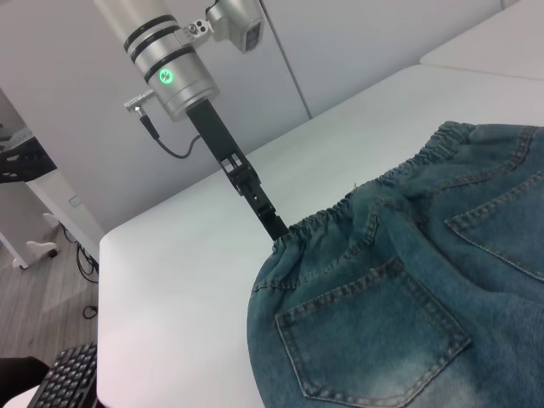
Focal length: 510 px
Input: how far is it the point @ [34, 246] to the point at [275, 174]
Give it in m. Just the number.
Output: 2.517
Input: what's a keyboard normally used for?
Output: Typing input into a computer.
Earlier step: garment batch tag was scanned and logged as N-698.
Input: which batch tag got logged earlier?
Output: The logged batch tag was N-698.
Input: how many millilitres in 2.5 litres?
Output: 2.5 litres is 2500 millilitres.
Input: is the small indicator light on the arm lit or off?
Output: It's lit.
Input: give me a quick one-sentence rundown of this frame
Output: A robot arm with a black gripper reaches down to the elastic waistband of a pair of blue denim bottoms on a white table, with part of a keyboard at the lower left.
